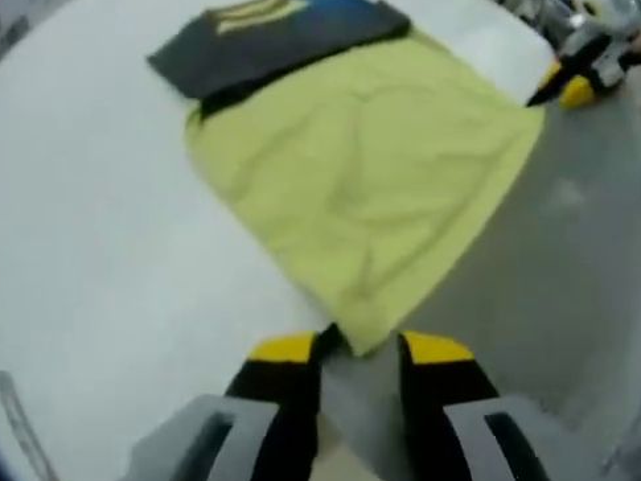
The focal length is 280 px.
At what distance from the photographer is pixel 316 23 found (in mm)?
281

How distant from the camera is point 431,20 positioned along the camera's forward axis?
336 millimetres

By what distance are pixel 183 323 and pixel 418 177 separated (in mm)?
210

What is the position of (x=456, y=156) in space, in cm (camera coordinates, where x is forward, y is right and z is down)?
(23.1, 12.6, -7.7)

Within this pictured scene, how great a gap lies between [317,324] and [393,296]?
5.2 centimetres

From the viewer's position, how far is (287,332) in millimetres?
174

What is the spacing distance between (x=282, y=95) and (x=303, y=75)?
3.7 cm

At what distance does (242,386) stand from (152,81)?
31.1cm

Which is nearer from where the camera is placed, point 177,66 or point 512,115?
point 177,66

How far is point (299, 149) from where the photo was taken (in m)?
0.213

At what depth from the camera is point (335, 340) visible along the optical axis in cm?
17.5

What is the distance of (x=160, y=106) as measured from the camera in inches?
8.73

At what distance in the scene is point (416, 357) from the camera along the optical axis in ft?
0.293

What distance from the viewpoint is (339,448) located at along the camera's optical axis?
14.7cm

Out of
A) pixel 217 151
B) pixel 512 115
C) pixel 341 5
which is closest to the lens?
pixel 217 151

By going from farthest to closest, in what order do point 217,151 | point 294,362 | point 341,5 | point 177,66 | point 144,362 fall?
point 341,5 → point 177,66 → point 217,151 → point 144,362 → point 294,362

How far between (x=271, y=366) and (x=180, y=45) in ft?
1.171

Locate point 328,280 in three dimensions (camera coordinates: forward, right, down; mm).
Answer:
(171, 5, 25)

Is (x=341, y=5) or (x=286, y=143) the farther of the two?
(x=341, y=5)

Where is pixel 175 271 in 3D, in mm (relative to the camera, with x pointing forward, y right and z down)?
(178, -102, 23)

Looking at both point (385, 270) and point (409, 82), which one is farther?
point (409, 82)

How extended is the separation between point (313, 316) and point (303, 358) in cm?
8.6

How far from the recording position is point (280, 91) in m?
0.235
